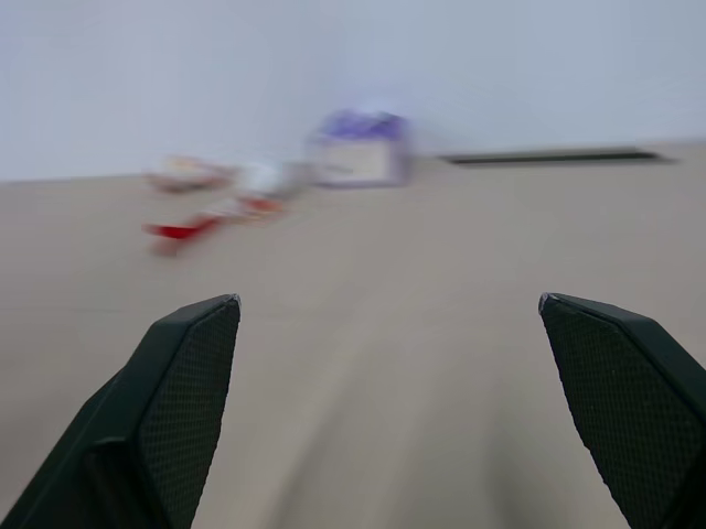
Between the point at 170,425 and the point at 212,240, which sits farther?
the point at 212,240

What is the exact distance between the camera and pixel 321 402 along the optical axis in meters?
0.196

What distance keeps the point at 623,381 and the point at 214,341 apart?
73 mm

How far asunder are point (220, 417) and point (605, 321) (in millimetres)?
75

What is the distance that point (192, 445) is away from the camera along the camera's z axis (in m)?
0.072

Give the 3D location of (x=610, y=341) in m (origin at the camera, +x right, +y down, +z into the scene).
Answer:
(0.046, 0.014, 0.076)

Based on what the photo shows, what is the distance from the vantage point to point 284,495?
15.5 cm

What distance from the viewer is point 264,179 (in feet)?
1.696

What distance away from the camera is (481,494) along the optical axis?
12.6cm

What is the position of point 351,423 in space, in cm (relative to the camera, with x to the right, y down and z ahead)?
(0.1, 6.7, 18.2)

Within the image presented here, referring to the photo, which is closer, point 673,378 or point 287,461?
point 673,378

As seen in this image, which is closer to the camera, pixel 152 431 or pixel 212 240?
pixel 152 431

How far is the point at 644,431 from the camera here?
67mm

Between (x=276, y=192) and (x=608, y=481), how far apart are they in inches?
18.90

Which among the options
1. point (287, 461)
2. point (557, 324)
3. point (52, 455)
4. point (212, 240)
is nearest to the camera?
point (52, 455)

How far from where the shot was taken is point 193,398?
0.238ft

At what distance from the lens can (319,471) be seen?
0.163 m

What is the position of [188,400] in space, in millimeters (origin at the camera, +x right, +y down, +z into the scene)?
(-26, 22, 70)

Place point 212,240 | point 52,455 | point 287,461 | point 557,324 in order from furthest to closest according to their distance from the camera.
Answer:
point 212,240 > point 287,461 > point 557,324 > point 52,455

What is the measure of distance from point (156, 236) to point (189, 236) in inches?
1.54

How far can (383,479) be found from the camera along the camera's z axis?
15.3cm

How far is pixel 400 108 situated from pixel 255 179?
23.6 centimetres
